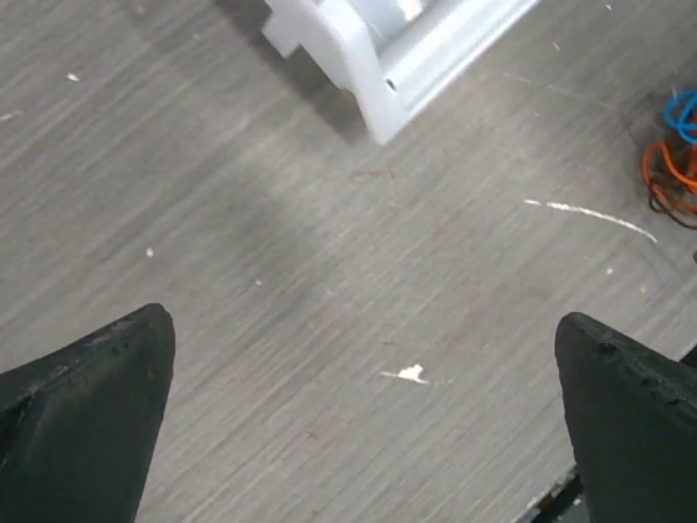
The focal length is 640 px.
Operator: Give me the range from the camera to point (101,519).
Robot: 11.3 centimeters
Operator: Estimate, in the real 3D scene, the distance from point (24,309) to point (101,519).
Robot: 16.5 centimeters
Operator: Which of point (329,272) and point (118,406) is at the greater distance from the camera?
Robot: point (329,272)
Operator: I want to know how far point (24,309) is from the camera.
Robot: 25.4 centimeters
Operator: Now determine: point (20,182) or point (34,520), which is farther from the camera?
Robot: point (20,182)
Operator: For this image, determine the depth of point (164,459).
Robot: 27.6 centimeters
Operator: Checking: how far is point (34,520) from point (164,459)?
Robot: 19.3 centimeters
